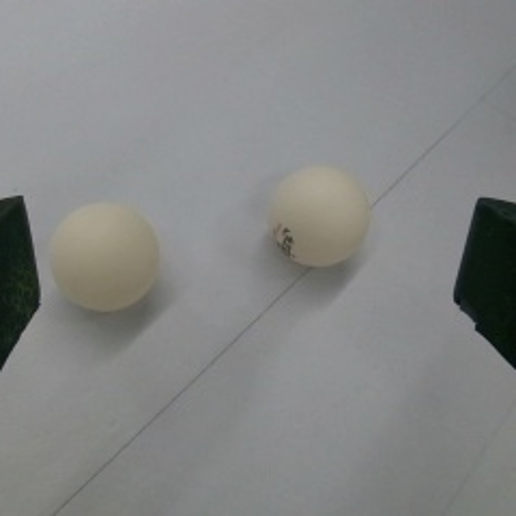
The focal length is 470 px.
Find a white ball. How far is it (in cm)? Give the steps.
Location: (104, 246)
Edge pixels: (105, 203), (105, 310)
Size in the image = 310 - 203 = 107 px
Actual size: about 3.8 cm
Distance = focal length * actual size / size in the image = 470 * 3.8 / 107 = 16.7 cm
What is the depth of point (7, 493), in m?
0.150
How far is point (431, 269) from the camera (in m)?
0.204
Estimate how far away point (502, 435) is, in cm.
17.2
